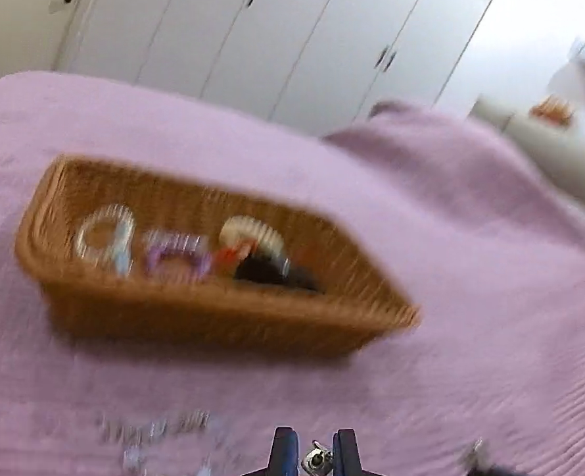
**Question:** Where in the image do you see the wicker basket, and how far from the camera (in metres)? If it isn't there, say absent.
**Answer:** <222, 316>, 0.23 m

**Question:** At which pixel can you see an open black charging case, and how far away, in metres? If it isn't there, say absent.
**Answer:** absent

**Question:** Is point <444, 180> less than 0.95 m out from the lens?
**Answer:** No.

